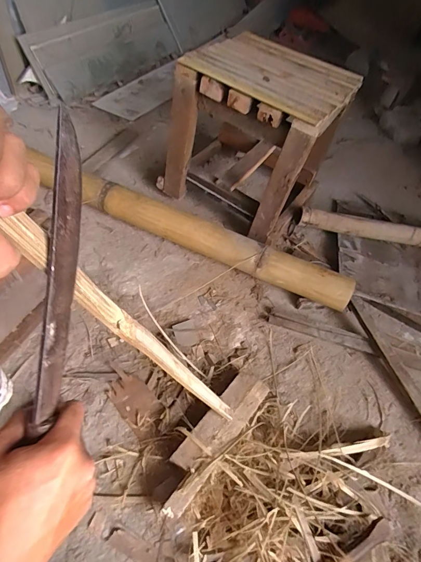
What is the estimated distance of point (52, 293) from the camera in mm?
252

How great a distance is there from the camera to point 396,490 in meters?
0.703

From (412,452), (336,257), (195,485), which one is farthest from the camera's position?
(336,257)

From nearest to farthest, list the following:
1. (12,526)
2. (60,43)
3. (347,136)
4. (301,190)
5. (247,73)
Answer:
(12,526) → (247,73) → (301,190) → (60,43) → (347,136)

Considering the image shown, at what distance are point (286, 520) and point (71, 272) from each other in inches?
24.38

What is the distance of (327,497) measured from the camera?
664 millimetres

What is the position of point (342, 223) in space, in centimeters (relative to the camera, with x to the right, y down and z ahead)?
(40.8, -17.8, 105.3)

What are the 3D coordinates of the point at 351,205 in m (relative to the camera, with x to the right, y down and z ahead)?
(0.493, -0.264, 1.194)

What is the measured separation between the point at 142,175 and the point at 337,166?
782 millimetres

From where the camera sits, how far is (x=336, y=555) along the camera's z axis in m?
0.602

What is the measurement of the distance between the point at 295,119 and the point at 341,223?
16.13 inches

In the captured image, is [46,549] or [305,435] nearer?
[46,549]

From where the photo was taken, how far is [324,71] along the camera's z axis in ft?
3.079

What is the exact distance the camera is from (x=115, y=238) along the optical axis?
3.306 feet

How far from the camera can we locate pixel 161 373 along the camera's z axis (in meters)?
0.800

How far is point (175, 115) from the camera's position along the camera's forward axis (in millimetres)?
916

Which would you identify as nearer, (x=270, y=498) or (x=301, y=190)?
(x=270, y=498)

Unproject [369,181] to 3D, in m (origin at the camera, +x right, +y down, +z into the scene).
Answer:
(0.633, -0.397, 1.356)

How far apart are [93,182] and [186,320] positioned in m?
0.493

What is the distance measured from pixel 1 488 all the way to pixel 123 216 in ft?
2.733

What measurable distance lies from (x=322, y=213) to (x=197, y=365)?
0.597m

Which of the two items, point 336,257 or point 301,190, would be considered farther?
point 301,190

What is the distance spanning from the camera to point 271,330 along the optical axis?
0.880 m
